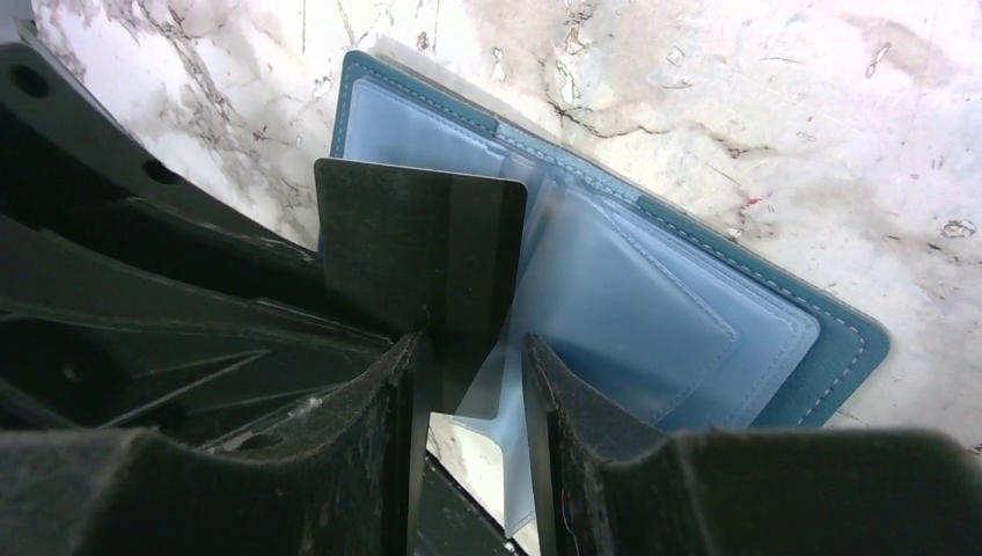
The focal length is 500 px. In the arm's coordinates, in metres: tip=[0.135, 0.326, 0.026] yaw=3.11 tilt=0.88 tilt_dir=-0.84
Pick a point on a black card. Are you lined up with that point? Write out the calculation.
Black card: pixel (416, 243)
Going straight down, the gripper lands at: (486, 340)
Error right in the image ~ -0.013 m
Error up in the image ~ 0.030 m
Image right, in the arm's axes = (cos(yaw), sin(yaw)) = (cos(3.11), sin(3.11)) = (-1.000, 0.032)
Image up, in the arm's axes = (-sin(yaw), cos(yaw)) = (-0.032, -1.000)
Move = error right * image right + error up * image up = -0.013 * (-1.000, 0.032) + 0.030 * (-0.032, -1.000) = (0.012, -0.030) m
Goal = tip + move = (0.135, 0.326) + (0.012, -0.030) = (0.147, 0.296) m
Distance to move = sqrt(0.012**2 + (-0.030)**2) = 0.032 m
Lined up (within 0.02 m)? 0.032 >= 0.02, so no
